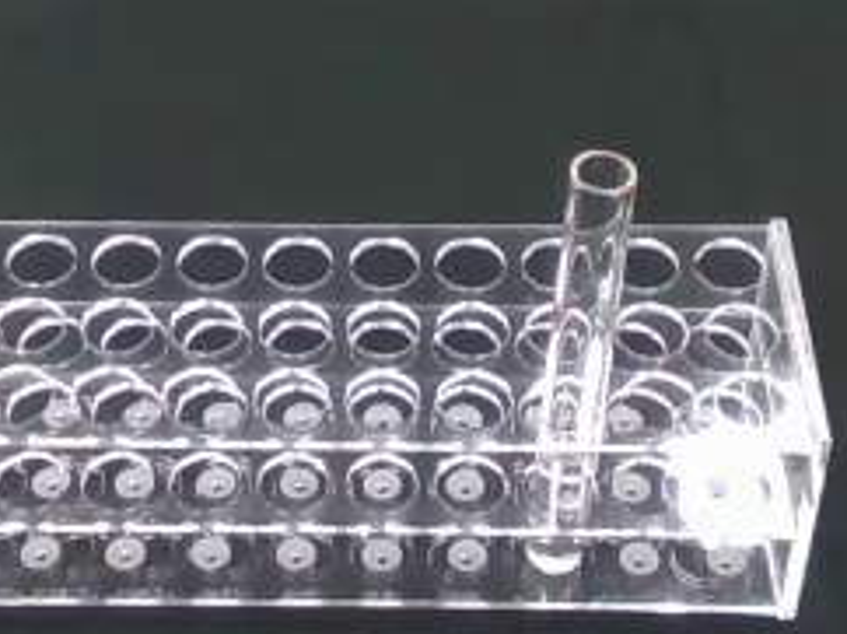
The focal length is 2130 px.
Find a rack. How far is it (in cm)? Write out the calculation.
Position in the image: (344, 415)
Opposite edges: (338, 604), (341, 226)
Size in the image = √((341 - 338)² + (604 - 226)²) = 378 px
Actual size ≈ 10.4 cm
Distance = focal length · actual size / size in the image = 2130 · 10.4 / 378 = 58.6 cm
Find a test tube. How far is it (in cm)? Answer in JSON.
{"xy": [589, 327], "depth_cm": 53.9}
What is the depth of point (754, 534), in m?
0.568
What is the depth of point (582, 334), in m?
0.544
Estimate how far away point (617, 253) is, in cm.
52.0
